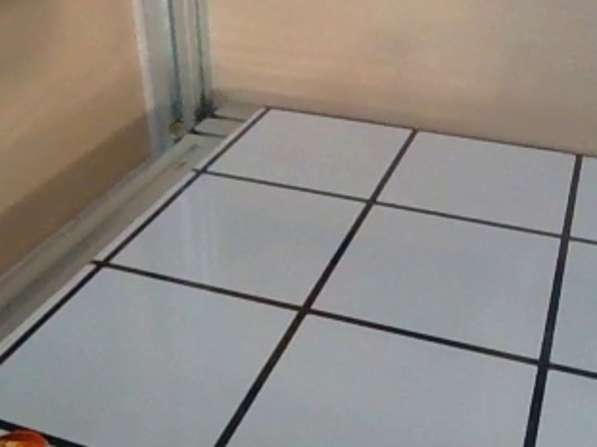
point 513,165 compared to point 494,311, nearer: point 494,311
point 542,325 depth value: 31.0cm
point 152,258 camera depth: 35.6cm
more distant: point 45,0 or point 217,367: point 45,0
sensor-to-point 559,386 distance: 27.8cm
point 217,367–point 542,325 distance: 13.4cm
